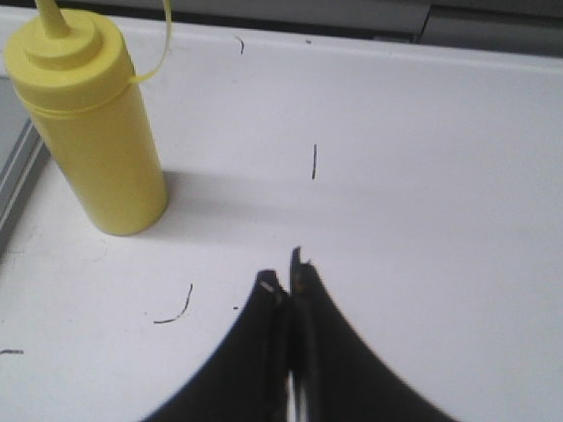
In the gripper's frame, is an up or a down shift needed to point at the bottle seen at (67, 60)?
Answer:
up
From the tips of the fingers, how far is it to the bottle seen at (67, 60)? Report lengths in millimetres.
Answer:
187 millimeters
